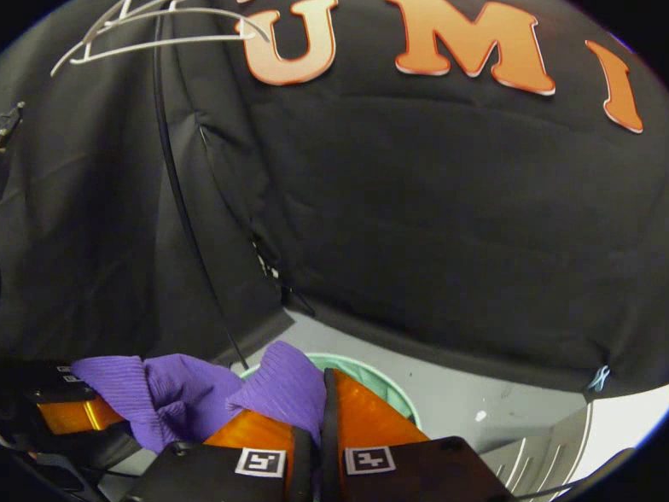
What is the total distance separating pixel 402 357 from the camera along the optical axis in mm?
986

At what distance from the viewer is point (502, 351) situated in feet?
2.644

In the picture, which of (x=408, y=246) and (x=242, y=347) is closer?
(x=408, y=246)

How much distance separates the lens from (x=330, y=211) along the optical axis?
2.666ft

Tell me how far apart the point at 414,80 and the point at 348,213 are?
0.459 m

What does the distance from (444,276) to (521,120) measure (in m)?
0.532

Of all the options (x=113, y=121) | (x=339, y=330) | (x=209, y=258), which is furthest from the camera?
(x=339, y=330)

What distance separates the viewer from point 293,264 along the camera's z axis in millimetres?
1018

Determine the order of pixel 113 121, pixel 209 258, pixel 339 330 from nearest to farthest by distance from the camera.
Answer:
pixel 113 121
pixel 209 258
pixel 339 330

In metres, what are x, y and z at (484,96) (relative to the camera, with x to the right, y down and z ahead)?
(0.337, -0.382, 0.443)

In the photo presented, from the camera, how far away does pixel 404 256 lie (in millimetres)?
788

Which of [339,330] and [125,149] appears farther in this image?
[339,330]

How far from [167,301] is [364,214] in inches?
29.61

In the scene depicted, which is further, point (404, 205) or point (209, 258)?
point (209, 258)

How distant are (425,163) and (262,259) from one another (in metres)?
0.734

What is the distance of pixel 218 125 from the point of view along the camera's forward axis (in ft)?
2.486

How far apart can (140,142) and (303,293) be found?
2.946ft

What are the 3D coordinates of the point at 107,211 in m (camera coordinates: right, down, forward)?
(-0.681, -0.145, 0.608)

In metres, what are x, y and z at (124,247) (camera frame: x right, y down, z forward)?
(-0.658, -0.019, 0.675)

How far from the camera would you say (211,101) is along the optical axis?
2.333ft

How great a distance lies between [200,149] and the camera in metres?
0.803

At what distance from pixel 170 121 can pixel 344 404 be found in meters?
0.992

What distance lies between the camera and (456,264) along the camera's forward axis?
2.375ft
